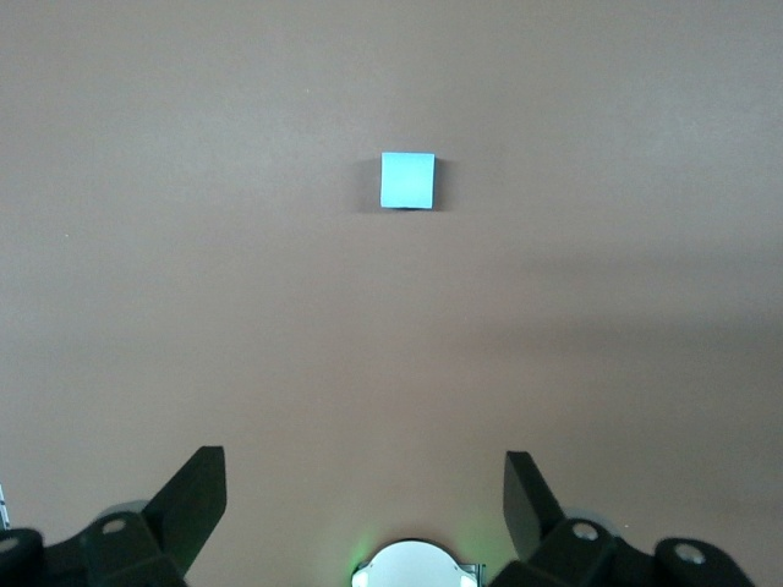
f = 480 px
(1) Does reaching the blue block mean moving the hand left or right?
A. left
B. right
Solution: B
(2) how far forward must the claw go to be level with the blue block
A. 0.388 meters
B. 0.242 meters
Solution: A
